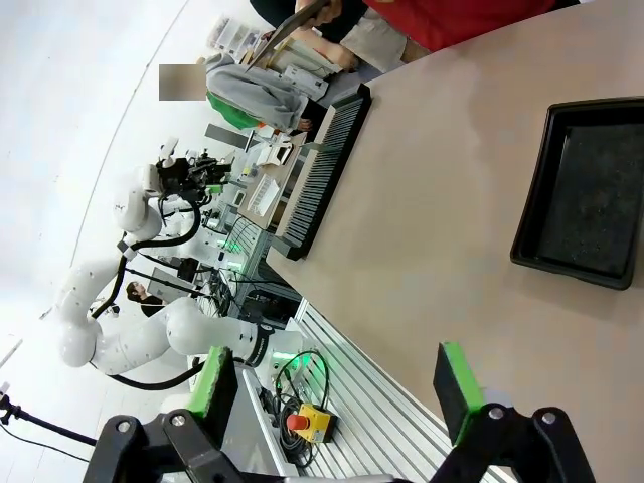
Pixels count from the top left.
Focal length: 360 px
(1) If I'm looking through this camera, how far away is the surface at [48, 284]? Measure in metres.
Solution: 4.37 m or so.
(2) How far into the scene is the surface at [98, 70], counting from the camera? Measure in metres.
Solution: Looks like 3.91 m.
(3) From the camera, how far is the surface at [18, 268]? Measure in metres.
Solution: I'd estimate 4.09 m.
(4) Estimate how far the surface at [593, 76] lies from the surface at [98, 70] in the physical scene. Measure in metres.
Solution: It comes to 5.48 m.
(5) Which sits further from the lens, the surface at [593, 76] or the surface at [127, 98]?
Solution: The farther one is the surface at [127, 98].
(6) Using depth, how far is the surface at [127, 98] from the surface at [239, 249]? Measure in metres.
Solution: It's about 3.52 m.
(7) The surface at [239, 249] is how far from the camera? Measure in metres.
Solution: Estimated at 2.34 m.
(8) Could you estimate how far the surface at [593, 399] is from the camera? Measure in metres.
Solution: The camera is 0.22 m from the surface at [593, 399].
